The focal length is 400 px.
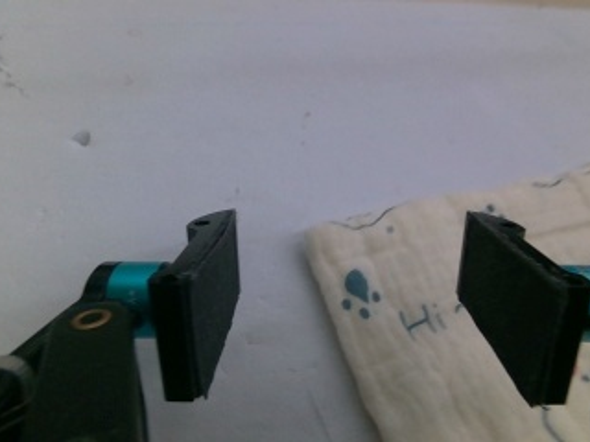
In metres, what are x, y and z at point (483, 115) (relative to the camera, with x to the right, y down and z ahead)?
(0.096, -0.054, 0.198)

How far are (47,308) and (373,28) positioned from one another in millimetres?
206

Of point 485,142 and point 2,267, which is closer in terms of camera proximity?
point 2,267

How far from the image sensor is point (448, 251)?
0.471 ft

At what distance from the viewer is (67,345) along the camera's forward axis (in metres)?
0.06

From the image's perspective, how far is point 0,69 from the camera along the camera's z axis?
148mm

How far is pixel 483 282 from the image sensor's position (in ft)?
0.29

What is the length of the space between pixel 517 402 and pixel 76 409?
120 mm

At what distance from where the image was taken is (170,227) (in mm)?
126

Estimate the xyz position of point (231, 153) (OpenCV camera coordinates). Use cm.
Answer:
(-2.3, -2.5, 14.8)

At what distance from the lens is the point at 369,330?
4.73 inches

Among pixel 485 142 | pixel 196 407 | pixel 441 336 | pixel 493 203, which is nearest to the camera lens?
pixel 196 407

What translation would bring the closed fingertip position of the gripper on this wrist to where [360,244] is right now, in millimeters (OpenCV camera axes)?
(8, 0, 24)

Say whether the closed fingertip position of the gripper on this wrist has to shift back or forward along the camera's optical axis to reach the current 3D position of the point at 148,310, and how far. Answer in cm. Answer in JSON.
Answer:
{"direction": "back", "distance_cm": 4.0}

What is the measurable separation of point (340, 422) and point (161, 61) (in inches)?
5.97

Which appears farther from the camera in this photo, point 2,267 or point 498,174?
point 498,174

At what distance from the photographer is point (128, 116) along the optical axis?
14.8 centimetres

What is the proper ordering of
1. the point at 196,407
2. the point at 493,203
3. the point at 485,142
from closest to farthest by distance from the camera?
the point at 196,407 → the point at 493,203 → the point at 485,142

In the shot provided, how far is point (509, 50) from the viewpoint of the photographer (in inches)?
9.62

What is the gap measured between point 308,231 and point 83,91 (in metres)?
0.10

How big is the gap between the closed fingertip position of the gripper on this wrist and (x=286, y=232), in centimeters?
2.7

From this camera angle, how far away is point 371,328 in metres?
0.12

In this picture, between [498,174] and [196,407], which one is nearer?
[196,407]

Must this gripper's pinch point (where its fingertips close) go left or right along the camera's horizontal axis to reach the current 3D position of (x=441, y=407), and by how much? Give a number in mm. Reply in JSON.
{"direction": "right", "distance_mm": 27}

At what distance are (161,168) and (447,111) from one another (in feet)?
0.45

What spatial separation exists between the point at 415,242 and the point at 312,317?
50mm

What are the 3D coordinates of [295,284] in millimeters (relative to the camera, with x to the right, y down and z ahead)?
(0, 20, 124)
